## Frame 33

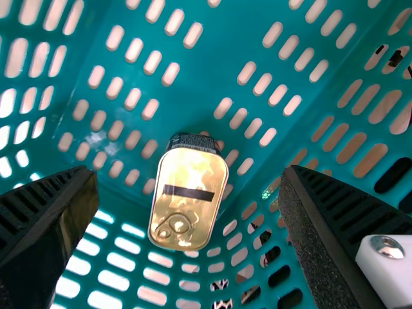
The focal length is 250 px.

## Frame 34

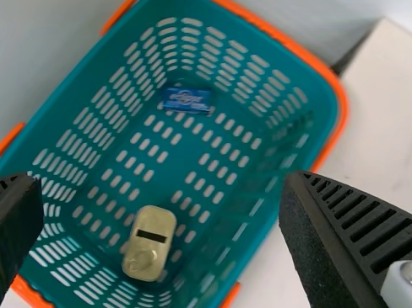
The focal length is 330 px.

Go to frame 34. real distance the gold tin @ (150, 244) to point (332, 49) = 427 mm
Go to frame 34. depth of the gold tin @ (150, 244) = 453 mm
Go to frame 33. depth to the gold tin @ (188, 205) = 214 mm
